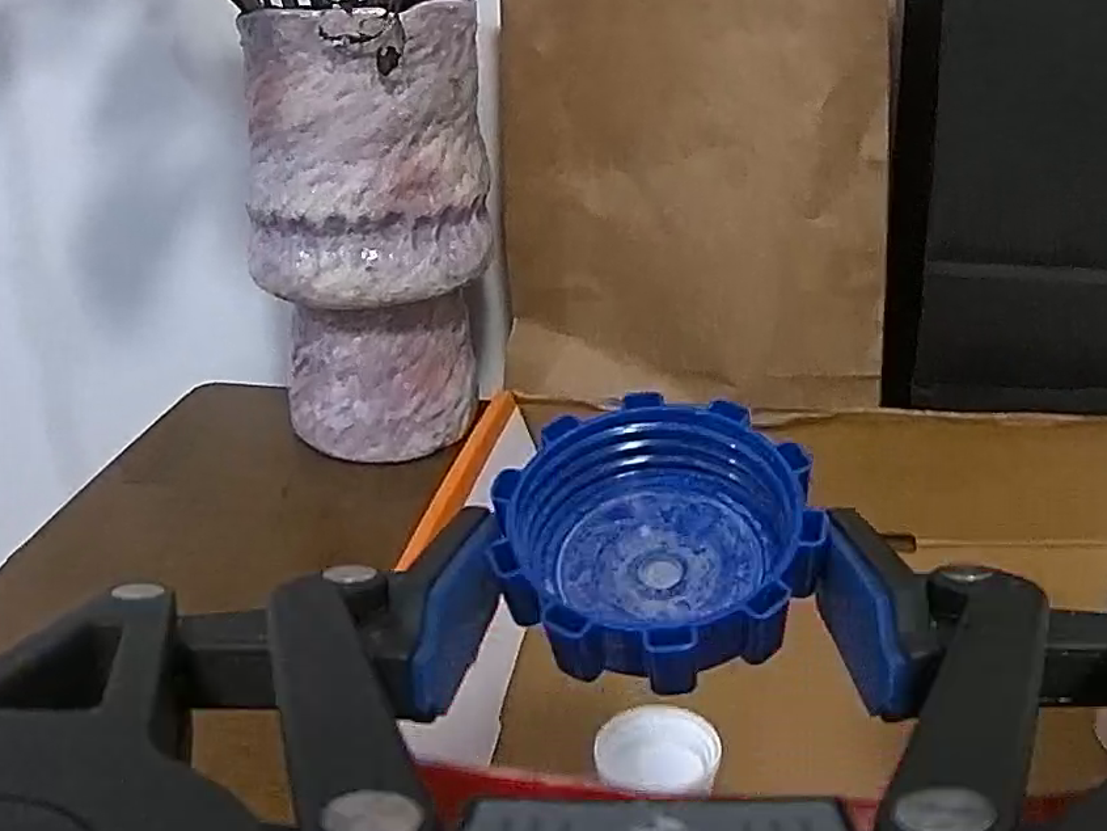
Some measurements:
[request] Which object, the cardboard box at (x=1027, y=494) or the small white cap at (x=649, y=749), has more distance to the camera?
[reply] the cardboard box
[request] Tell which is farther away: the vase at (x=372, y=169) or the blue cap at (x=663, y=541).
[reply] the vase
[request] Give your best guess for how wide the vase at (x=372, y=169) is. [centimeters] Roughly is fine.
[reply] approximately 13cm
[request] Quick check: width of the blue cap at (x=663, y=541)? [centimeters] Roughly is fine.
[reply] approximately 5cm
